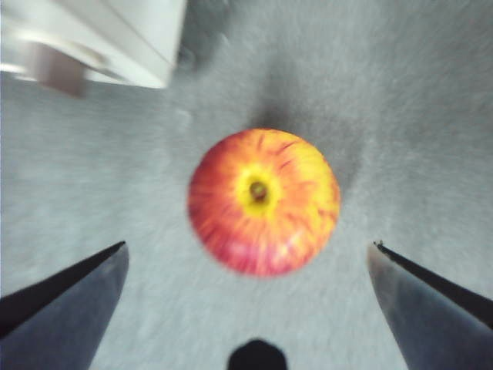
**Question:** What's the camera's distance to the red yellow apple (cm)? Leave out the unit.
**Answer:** 15.6

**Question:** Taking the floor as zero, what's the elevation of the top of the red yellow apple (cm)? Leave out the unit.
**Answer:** 6.3

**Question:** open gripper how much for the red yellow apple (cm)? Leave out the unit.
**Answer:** 7.1

